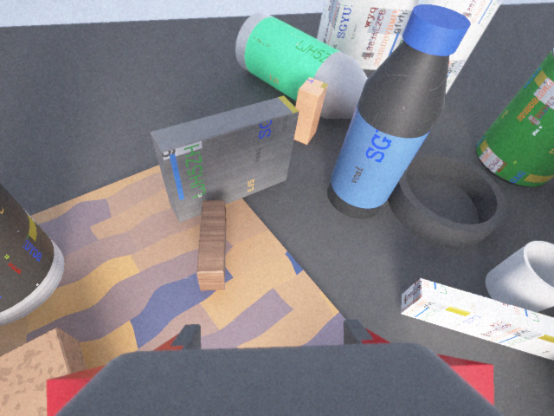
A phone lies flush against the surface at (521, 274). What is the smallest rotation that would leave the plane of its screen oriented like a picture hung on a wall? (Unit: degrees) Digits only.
1
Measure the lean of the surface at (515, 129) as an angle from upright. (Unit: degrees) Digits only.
0
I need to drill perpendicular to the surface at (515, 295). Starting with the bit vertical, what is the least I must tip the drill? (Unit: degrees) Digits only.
88
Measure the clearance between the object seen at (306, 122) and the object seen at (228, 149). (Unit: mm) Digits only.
47
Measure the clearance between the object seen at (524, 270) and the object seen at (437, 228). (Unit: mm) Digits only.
22
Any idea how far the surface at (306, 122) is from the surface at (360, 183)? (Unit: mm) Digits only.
94
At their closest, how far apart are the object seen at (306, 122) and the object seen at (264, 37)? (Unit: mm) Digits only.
7
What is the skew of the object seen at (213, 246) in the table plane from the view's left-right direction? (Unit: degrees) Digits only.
85
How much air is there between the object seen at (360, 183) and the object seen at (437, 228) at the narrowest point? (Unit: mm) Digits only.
5
